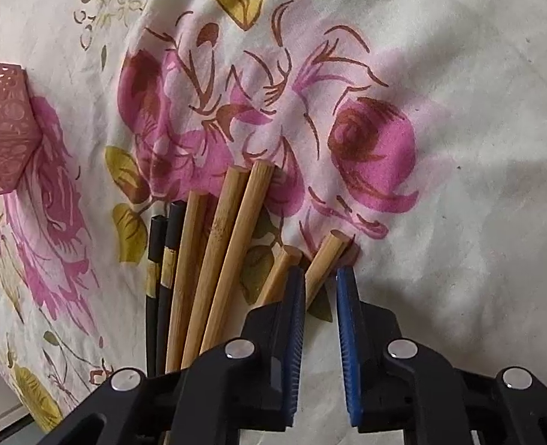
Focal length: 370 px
Q1. Pixel 316,429 nearer to the lens than pixel 438,196? Answer yes or no.
A1. No

Q2. What is the true 3D distance from pixel 150,367 to pixel 438,196?
A2. 17.1 cm

Q3. how far pixel 433,372 from pixel 316,429
A3. 11.3 cm

Q4. Is pixel 150,367 more than 8 cm from where the picture was taken? Answer yes or no.
A4. Yes

Q5. Depth estimate for pixel 235,381, please.
A5. 7.5 cm

